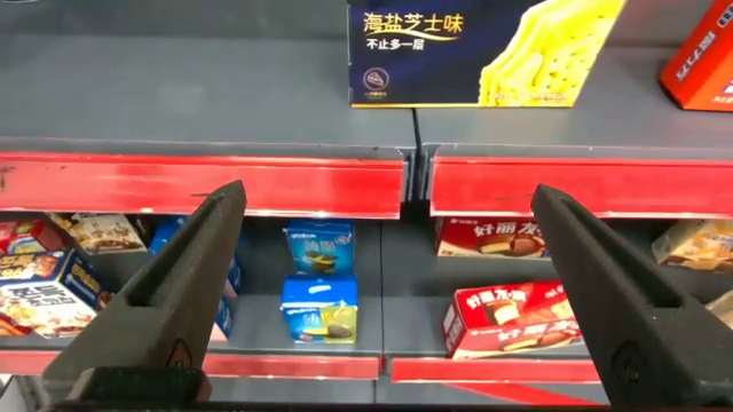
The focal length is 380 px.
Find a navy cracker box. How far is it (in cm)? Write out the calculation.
Pixel: (456, 53)
Opposite edges: (349, 53), (597, 53)
Size in pixels = 597 - 349 = 248 px
Physical size ≈ 15.7 cm
Distance = focal length · physical size / size in pixels = 380 · 15.7 / 248 = 24.1 cm
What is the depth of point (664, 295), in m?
0.080
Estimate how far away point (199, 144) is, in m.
0.247
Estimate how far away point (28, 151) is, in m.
0.245
